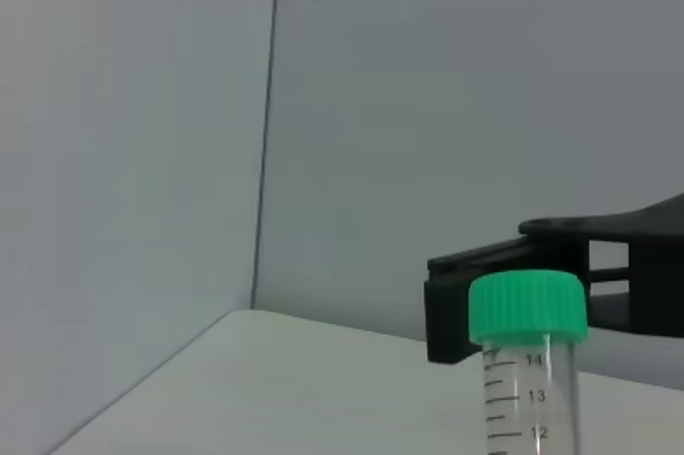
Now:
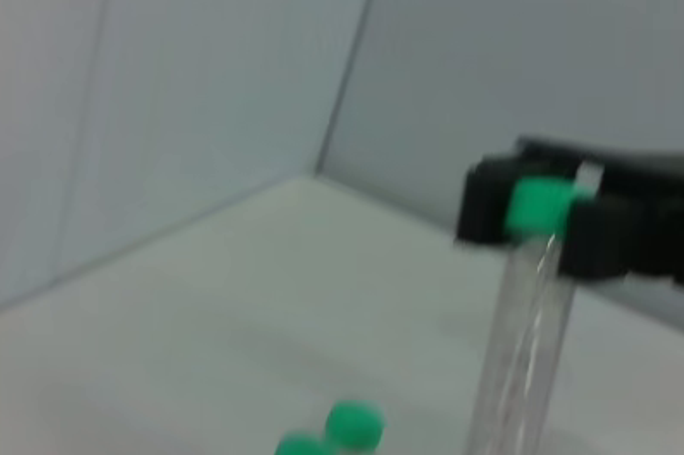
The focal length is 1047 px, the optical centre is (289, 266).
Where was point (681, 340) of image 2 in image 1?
[661, 395]
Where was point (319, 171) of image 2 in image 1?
[253, 302]
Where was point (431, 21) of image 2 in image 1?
[332, 131]
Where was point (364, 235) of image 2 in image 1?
[314, 359]
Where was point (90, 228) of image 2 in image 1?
[20, 424]
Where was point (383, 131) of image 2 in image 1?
[310, 249]
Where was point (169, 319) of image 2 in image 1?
out of view
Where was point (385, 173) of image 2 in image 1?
[321, 290]
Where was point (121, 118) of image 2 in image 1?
[29, 301]
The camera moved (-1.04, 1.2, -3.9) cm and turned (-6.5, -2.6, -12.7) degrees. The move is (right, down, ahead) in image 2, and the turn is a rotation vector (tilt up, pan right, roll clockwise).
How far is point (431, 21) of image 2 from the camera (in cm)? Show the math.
Same point in image 1: (332, 131)
Lens distortion: small
Corrected for the turn = (332, 131) rotated by (6.5, 2.6, 12.7) degrees = (423, 27)
Parallax in x = 423 − 431 = -8 px, too small to triangulate
Depth by eye ≈ 85.8 cm
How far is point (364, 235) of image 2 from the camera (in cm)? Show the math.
Same point in image 1: (314, 359)
Lens distortion: small
Corrected for the turn = (314, 359) rotated by (6.5, 2.6, 12.7) degrees = (353, 249)
Parallax in y = 249 − 235 = 14 px
Pixels from centre = 249 − 266 = -17 px
Depth = (focal length × move down − pixels from centre × move ahead) ÷ parallax = (1047 × 1.2 − (-17) × (-3.9)) ÷ 14 = (1256.4 − 66.3) ÷ 14 = 1190.1 ÷ 14 = 85.0 cm
